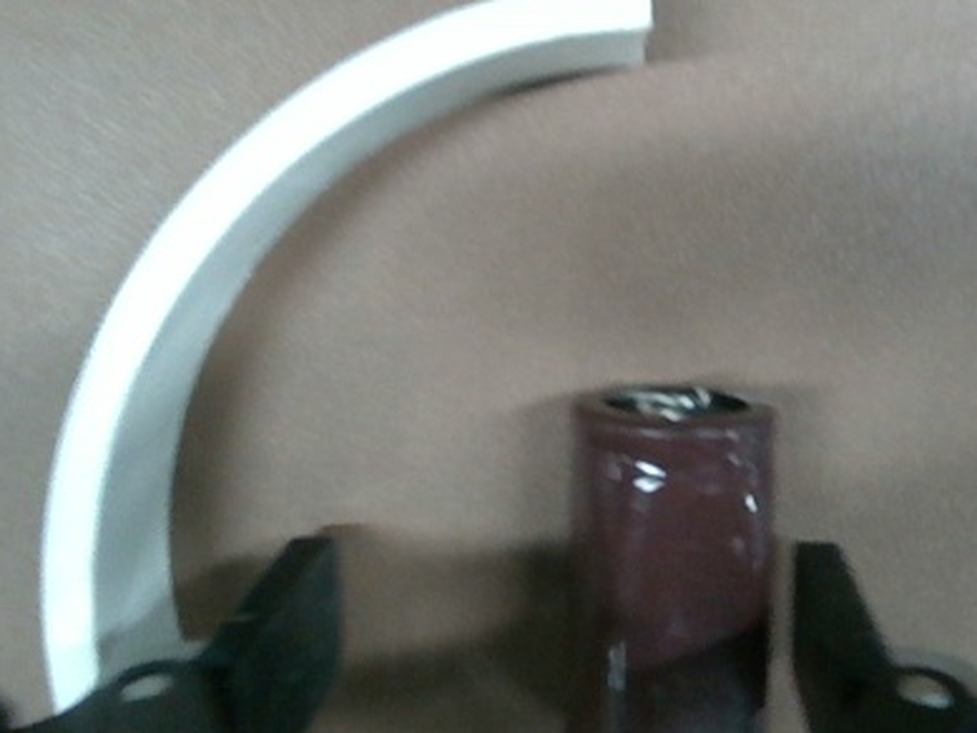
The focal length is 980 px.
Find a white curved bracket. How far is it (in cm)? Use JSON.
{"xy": [189, 310], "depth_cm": 13.3}
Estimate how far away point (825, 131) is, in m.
0.156
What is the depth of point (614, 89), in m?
0.154
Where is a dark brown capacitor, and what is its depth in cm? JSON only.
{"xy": [674, 598], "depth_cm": 13.1}
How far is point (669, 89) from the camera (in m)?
0.155
